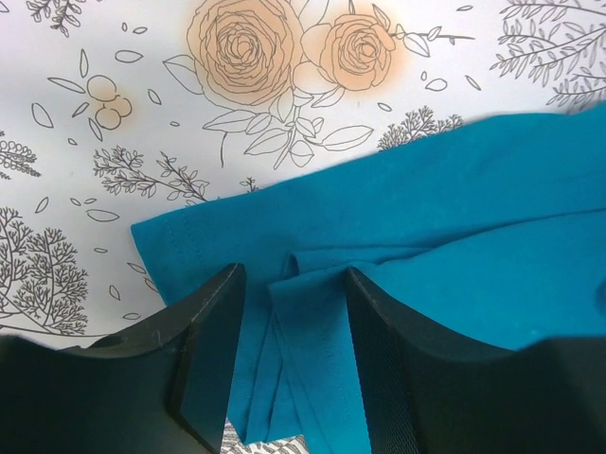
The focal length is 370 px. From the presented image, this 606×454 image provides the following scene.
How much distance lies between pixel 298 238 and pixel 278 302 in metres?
0.027

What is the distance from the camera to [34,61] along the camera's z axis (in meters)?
0.121

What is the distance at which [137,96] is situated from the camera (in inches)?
5.07

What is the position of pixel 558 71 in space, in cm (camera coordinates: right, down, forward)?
(10.6, -6.4, 14.7)

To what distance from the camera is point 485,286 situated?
16.5 cm

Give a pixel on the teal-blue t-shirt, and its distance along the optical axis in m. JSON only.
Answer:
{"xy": [454, 236], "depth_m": 0.159}

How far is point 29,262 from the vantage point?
140 millimetres

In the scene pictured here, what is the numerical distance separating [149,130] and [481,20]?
13.0 centimetres

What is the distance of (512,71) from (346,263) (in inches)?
3.96

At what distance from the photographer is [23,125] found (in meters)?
0.126

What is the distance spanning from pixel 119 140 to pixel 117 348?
0.090 meters

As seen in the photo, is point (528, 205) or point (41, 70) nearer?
point (41, 70)

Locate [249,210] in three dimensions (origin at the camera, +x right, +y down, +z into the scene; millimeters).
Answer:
(-18, -8, 145)

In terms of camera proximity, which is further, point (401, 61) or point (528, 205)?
point (528, 205)

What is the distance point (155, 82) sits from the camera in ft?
0.421

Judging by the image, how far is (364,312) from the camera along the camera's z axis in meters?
0.106

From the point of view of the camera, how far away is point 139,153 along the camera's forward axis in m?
0.134
